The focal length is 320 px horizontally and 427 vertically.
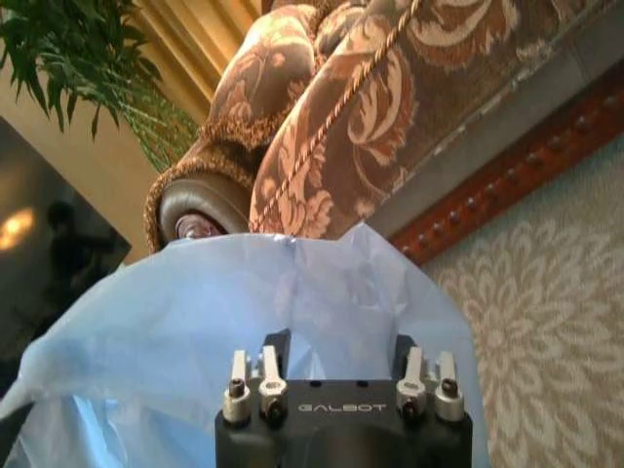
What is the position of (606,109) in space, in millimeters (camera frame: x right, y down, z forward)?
(473, -158, 512)

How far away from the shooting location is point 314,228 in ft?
2.20

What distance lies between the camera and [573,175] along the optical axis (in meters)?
0.65

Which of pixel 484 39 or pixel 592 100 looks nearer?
pixel 484 39

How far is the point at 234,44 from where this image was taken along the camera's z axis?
226.2 centimetres

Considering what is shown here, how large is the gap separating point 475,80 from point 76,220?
7.079 feet

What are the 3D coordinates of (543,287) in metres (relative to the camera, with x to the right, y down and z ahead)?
(0.418, 0.066, 0.576)

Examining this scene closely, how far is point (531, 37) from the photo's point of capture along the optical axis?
0.43 metres

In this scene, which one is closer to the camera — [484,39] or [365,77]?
[484,39]

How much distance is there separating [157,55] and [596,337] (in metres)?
2.60

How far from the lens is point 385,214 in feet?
2.35

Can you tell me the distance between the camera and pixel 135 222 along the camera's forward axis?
2.07m

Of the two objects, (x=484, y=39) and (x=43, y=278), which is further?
(x=43, y=278)

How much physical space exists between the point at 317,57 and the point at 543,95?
0.61 metres

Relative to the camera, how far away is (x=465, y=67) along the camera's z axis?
0.47 metres

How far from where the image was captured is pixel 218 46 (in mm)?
2277

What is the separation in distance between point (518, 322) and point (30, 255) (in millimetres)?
2267

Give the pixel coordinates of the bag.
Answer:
(245, 292)
